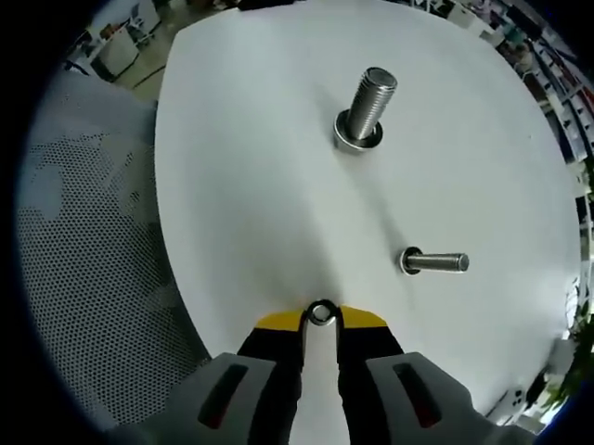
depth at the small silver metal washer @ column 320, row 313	4.7 inches
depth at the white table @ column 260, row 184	5.2 inches
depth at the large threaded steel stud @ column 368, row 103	3.6 inches
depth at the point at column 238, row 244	5.0 inches
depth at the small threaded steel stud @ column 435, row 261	3.5 inches
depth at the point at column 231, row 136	5.4 inches
